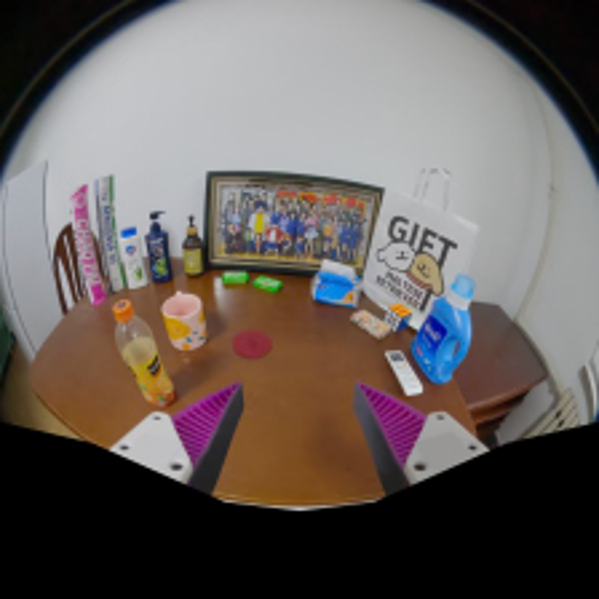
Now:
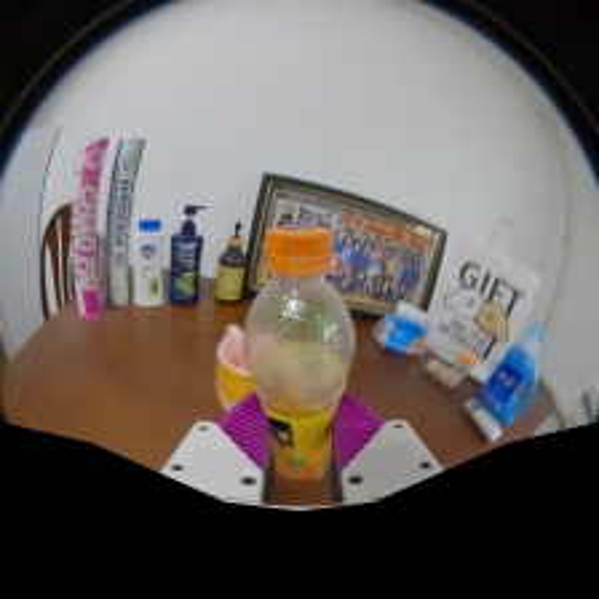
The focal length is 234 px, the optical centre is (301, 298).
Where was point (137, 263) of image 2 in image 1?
[125, 259]
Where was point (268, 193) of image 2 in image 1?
[213, 187]
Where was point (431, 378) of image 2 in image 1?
[358, 327]
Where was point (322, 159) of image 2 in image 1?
[256, 147]
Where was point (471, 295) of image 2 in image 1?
[402, 248]
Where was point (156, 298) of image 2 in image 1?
[142, 281]
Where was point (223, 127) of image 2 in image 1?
[175, 139]
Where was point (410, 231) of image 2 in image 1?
[346, 194]
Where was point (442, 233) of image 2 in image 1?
[379, 191]
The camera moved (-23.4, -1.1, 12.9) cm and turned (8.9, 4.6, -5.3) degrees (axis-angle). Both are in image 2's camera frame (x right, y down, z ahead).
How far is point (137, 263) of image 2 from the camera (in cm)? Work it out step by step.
Same point in image 1: (125, 259)
Lens distortion: too large to triangulate
Estimated depth ≈ 42.8 cm
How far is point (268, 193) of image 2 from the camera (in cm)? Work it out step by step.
Same point in image 1: (213, 187)
Lens distortion: too large to triangulate
Estimated depth ≈ 58.9 cm
